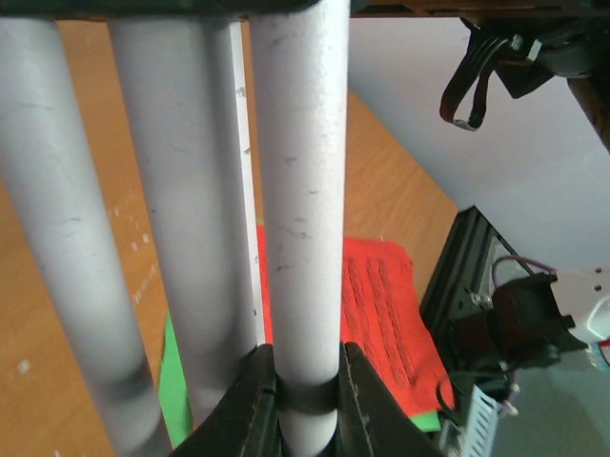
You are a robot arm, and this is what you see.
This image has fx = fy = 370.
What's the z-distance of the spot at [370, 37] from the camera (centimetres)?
63.7 centimetres.
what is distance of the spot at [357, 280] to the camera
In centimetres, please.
44.2 centimetres.
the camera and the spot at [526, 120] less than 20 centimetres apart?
No.
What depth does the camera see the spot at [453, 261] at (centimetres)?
57.8 centimetres.
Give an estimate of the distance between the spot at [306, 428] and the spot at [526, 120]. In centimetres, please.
65.5 centimetres.
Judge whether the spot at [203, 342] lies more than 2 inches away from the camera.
Yes.
